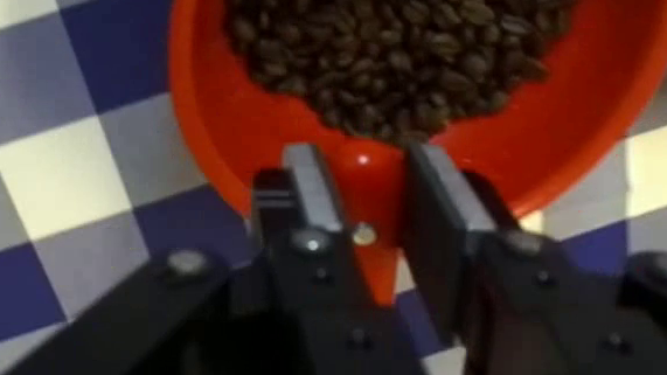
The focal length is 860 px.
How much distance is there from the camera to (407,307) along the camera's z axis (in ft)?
1.26

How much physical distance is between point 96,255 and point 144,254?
0.061 feet

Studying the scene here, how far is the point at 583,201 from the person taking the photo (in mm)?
382

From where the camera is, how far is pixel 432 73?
0.31 meters

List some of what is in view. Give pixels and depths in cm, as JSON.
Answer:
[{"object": "red bowl", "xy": [631, 39], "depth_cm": 29.0}]

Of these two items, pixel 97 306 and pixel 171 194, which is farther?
pixel 171 194

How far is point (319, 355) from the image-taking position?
0.10m

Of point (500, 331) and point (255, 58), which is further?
point (255, 58)

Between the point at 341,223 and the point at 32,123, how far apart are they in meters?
0.18

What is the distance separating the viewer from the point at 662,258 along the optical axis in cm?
13.3

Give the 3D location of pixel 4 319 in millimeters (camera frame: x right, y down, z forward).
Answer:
(-129, 53, 329)

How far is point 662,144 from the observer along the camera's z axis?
378 millimetres

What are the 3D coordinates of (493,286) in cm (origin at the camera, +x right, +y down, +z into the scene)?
(2.2, 1.3, 12.6)

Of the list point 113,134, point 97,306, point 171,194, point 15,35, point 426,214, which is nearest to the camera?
point 97,306

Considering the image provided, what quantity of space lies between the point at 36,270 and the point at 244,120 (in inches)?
4.21

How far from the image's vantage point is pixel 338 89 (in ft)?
1.01

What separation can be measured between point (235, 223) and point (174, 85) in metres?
0.11

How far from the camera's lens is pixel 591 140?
0.975 ft
